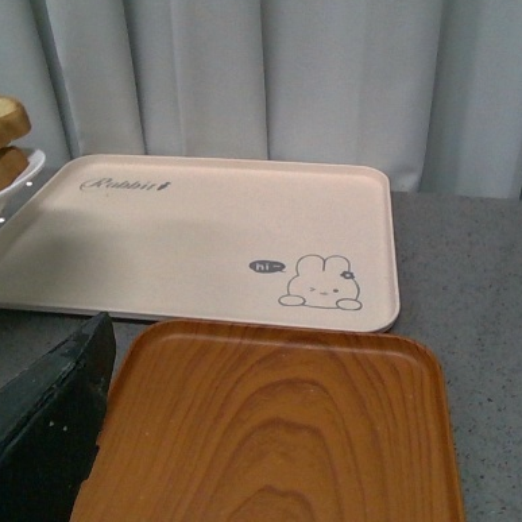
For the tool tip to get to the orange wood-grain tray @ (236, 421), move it 37 mm left, 227 mm down and 156 mm forward.
